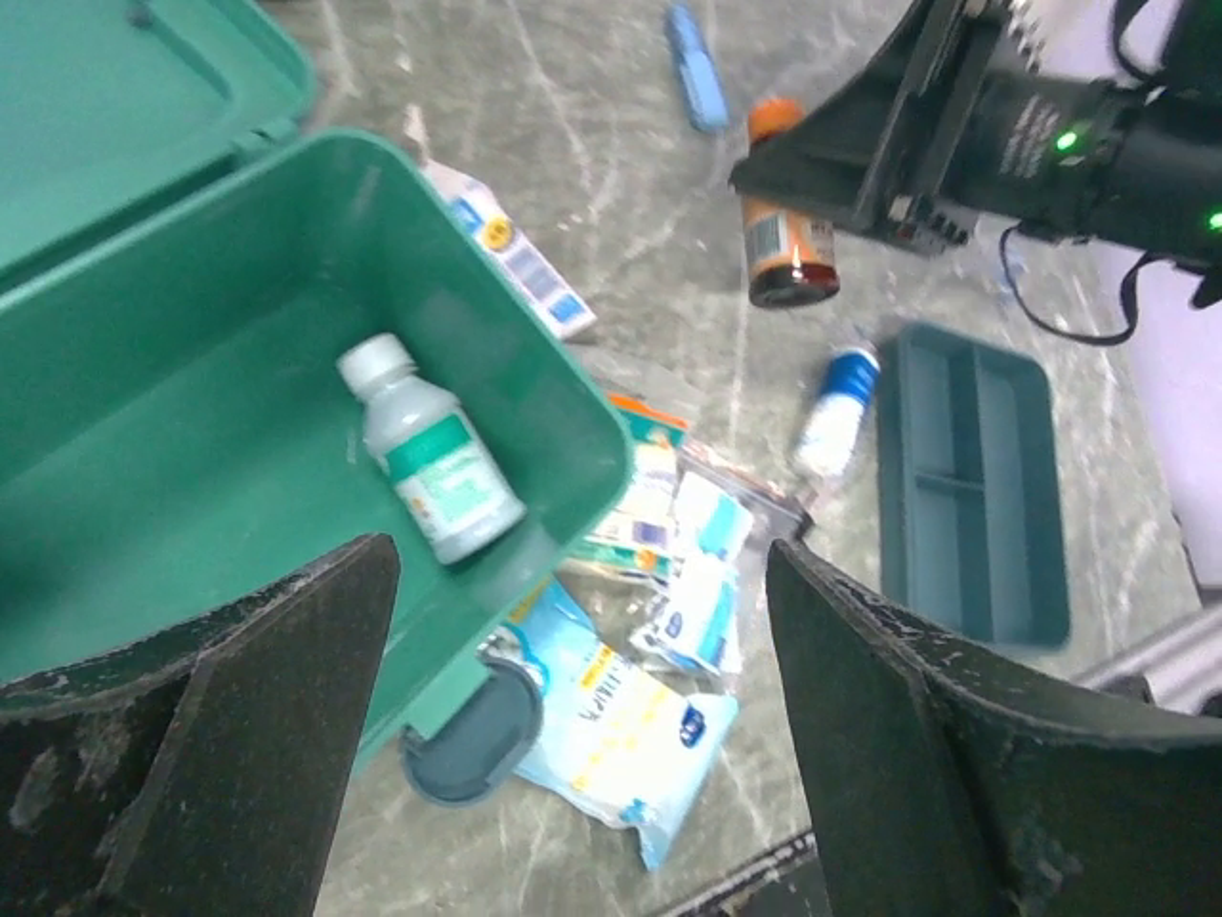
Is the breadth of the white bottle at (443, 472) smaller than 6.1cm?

yes

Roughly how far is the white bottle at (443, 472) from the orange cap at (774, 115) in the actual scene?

23.8cm

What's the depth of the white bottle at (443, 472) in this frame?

31.3cm

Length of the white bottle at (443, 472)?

9.9cm

